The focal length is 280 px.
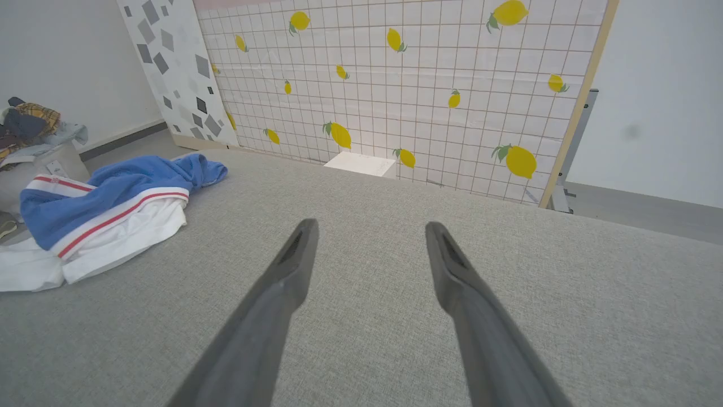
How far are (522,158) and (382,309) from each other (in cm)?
72.9

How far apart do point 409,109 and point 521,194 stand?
1.379ft

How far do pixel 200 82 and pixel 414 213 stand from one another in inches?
50.26

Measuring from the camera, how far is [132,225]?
0.311 m

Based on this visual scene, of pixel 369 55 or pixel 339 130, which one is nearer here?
pixel 369 55

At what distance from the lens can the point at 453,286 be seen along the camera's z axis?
0.265 ft

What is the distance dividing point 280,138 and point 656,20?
1.206 m

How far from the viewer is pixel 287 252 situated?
0.302ft

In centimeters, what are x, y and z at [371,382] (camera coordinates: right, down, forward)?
(0.7, 12.1, 18.4)

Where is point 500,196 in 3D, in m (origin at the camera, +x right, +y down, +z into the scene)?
(0.426, -0.016, 0.856)

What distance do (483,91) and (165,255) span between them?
30.48 inches

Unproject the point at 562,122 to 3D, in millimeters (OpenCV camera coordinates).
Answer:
(502, -197, 689)

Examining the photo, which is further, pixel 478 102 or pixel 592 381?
pixel 478 102

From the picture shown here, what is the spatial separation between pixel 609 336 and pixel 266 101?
1.165 meters

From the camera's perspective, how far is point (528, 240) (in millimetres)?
296

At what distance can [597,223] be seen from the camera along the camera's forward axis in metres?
0.329

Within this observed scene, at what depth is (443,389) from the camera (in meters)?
0.179

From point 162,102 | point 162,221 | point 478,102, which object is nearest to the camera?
point 162,221

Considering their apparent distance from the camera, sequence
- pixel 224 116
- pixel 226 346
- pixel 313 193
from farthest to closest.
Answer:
1. pixel 224 116
2. pixel 313 193
3. pixel 226 346

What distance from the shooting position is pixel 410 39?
74.8 centimetres

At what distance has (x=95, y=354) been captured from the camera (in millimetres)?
214

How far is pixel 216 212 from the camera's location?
36.0 cm

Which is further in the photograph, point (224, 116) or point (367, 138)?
point (224, 116)
